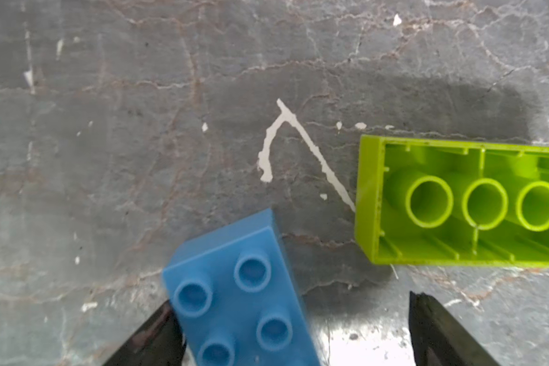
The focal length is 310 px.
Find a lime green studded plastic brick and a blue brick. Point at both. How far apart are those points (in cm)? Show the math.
Lime green studded plastic brick: pixel (454, 203), depth ≈ 8.9 cm
Blue brick: pixel (227, 273), depth ≈ 8.4 cm
Difference in the image plane ≈ 6.5 cm
Depth difference = 8.9 − 8.4 = 0.5 cm
Straight-line distance = √(difference in the image plane² + depth difference²) = √(6.5² + 0.5²) = 6.5 cm
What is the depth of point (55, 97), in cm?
9.6
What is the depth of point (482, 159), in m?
0.089
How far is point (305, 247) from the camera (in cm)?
10.5
